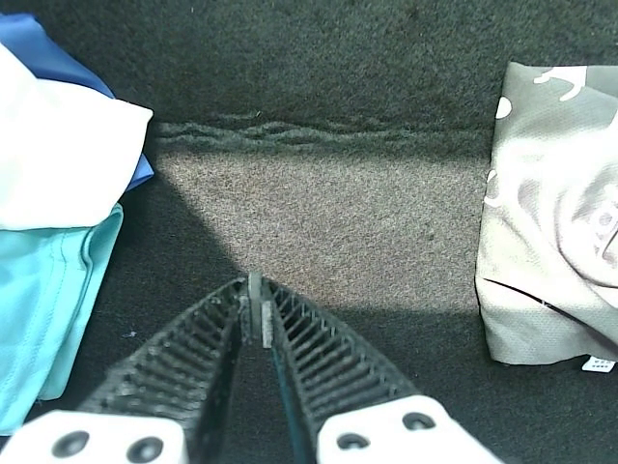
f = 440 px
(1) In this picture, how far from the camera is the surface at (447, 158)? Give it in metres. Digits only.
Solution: 0.22
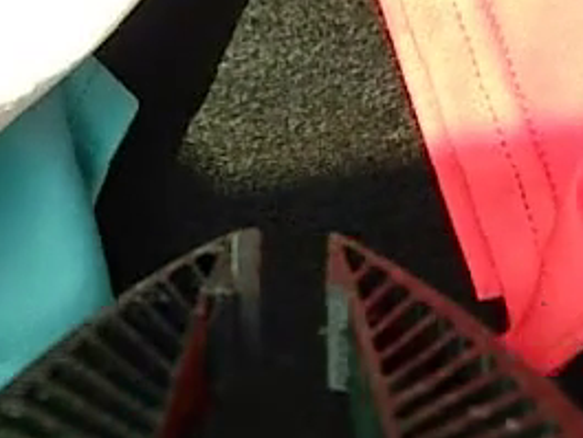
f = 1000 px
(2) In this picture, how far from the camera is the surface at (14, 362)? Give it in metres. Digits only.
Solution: 0.21
